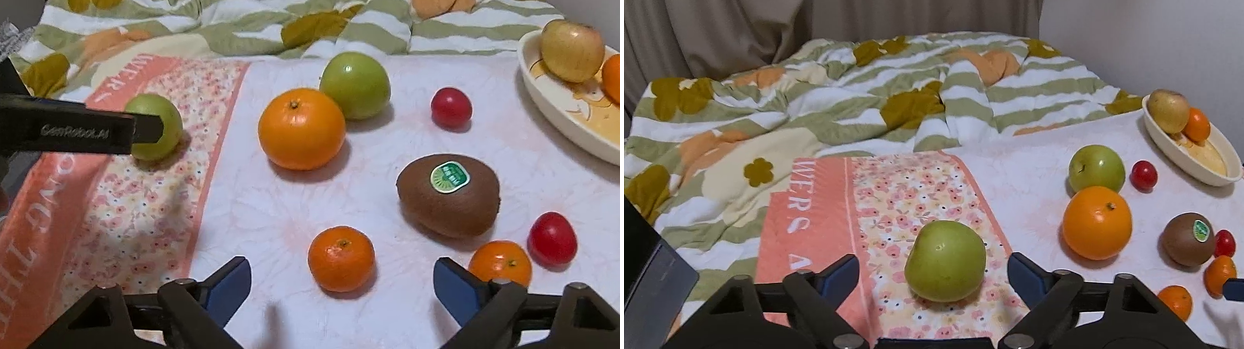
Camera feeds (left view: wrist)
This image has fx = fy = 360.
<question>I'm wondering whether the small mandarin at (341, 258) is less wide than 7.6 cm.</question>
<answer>Yes</answer>
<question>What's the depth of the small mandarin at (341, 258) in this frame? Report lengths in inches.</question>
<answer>About 7.0 in.</answer>
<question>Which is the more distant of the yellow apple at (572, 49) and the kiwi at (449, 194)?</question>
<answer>The yellow apple.</answer>
